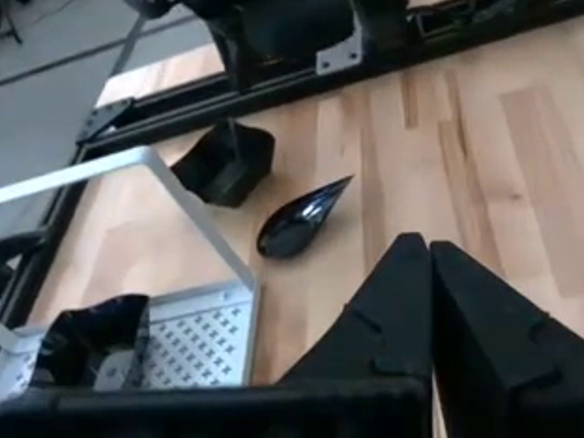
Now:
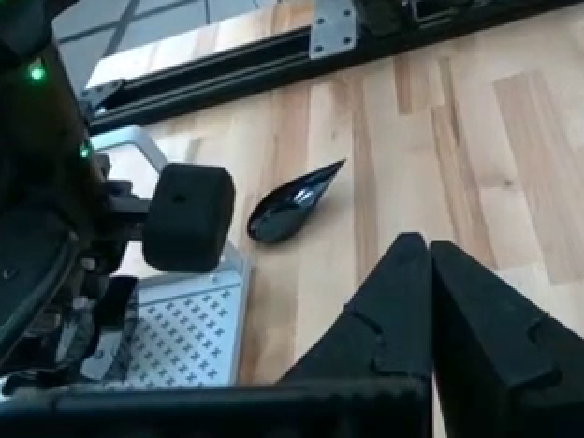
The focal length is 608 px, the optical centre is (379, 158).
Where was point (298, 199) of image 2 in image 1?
[307, 215]
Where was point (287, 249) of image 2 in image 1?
[296, 265]
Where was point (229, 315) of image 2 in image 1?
[239, 332]
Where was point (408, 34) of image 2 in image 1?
[414, 49]
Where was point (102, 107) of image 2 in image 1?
[111, 126]
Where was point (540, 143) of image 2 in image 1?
[547, 156]
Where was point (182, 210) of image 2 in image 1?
moved
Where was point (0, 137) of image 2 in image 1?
moved
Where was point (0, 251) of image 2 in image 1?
moved
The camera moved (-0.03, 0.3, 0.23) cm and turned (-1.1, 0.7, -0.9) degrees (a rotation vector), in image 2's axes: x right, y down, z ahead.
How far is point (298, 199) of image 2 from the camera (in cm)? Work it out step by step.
Match in image 1: (307, 215)
Lens distortion: small
Without the rotation = (307, 215) rotated by (1.1, -0.7, 0.9) degrees = (299, 202)
Parallax in y = 202 - 199 = 3 px, too small to triangulate
Depth ≈ 48.4 cm
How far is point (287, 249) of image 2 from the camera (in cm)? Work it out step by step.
Match in image 1: (296, 265)
Lens distortion: small
Without the rotation = (296, 265) rotated by (1.1, -0.7, 0.9) degrees = (287, 252)
Parallax in y = 252 - 249 = 3 px, too small to triangulate
Depth ≈ 47.1 cm
